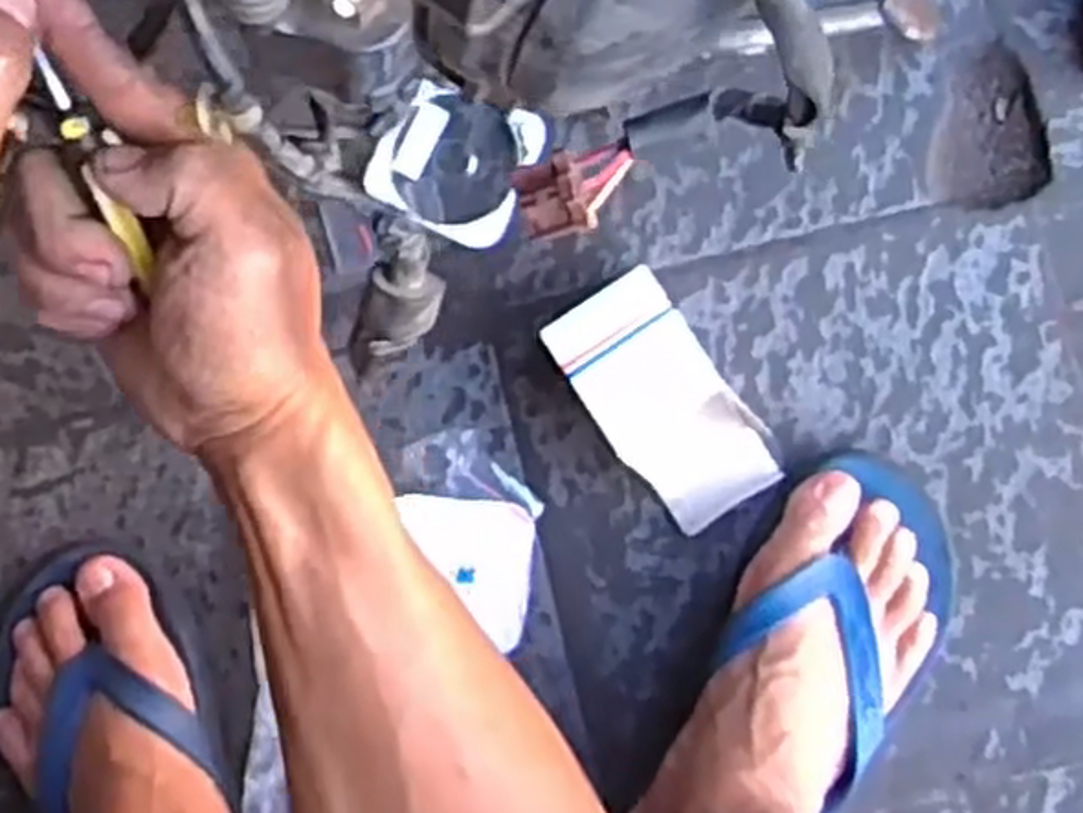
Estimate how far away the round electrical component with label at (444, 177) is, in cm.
66.3
